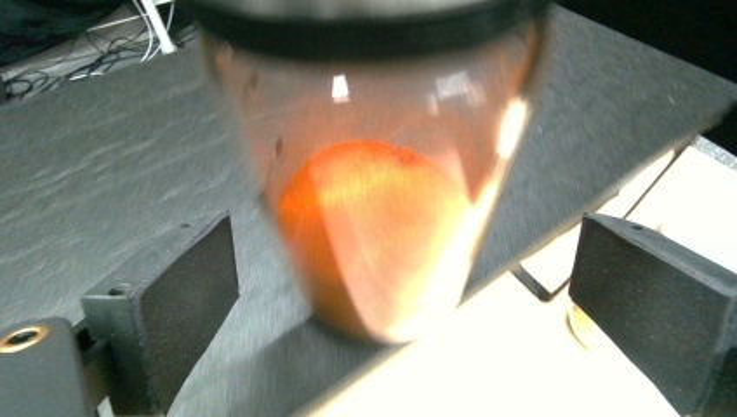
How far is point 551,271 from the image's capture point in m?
0.40

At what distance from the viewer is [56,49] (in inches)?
70.47

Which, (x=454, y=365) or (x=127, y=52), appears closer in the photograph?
(x=454, y=365)

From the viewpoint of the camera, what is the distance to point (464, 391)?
339mm

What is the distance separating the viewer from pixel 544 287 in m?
0.39

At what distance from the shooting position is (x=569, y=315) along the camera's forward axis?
1.238 feet

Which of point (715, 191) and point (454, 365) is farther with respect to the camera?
point (715, 191)

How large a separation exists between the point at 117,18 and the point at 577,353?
237.6 centimetres

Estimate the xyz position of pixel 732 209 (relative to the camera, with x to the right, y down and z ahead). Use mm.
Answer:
(460, 0, 474)

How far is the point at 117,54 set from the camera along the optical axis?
1844mm

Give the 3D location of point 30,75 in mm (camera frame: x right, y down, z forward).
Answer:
(-1572, -621, 1744)

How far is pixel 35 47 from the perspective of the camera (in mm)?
1732

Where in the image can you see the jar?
(374, 226)

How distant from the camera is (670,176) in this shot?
0.51 m

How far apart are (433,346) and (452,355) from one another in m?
0.02

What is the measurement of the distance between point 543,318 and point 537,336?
0.065ft

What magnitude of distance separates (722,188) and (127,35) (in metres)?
2.38
